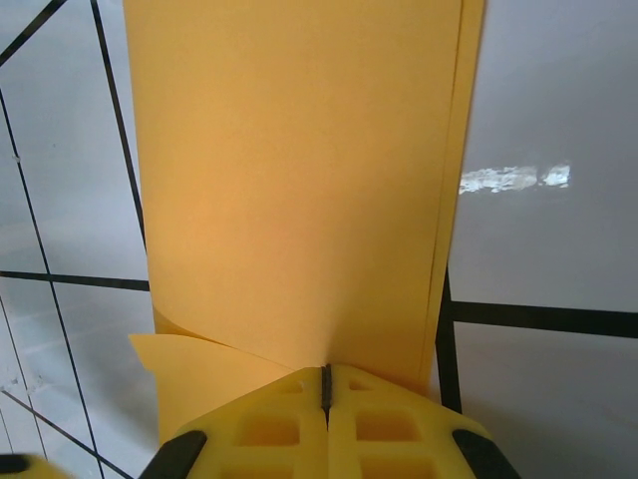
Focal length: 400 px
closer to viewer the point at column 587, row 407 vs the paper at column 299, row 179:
The point at column 587, row 407
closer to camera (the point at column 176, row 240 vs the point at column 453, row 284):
The point at column 453, row 284
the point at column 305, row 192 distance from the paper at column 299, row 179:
0.3 centimetres
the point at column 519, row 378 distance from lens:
6.8 centimetres
